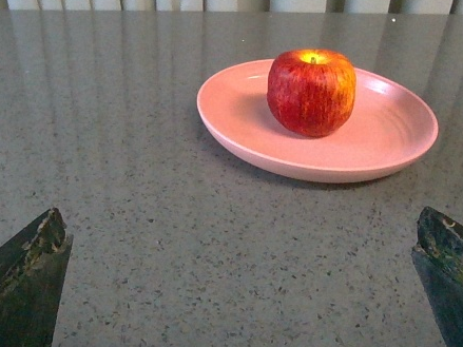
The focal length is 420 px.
Q1. Tell me whether the plate near (385, 150) is left or right of the apple in the image.
A1. right

Q2. To get the plate near (385, 150) to the apple, which way does it have to go in the frame: down or up?
A2. up

Q3. Does the apple come in wider than 30 mm?
A3. yes

